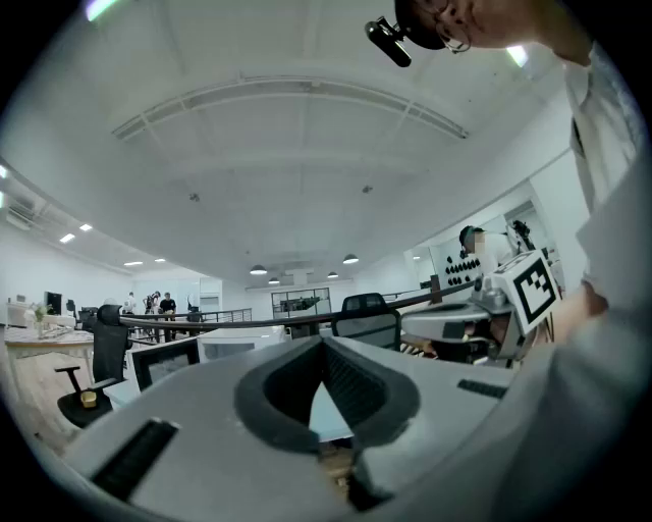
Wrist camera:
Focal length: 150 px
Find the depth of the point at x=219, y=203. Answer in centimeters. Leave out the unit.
291.6
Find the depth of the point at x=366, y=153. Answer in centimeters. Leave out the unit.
246.1
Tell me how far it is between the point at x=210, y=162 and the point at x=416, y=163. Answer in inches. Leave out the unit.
156.4
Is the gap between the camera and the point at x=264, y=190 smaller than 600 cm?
yes
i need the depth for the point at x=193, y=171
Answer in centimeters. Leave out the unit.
199.7
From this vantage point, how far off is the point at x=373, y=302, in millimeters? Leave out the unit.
1083
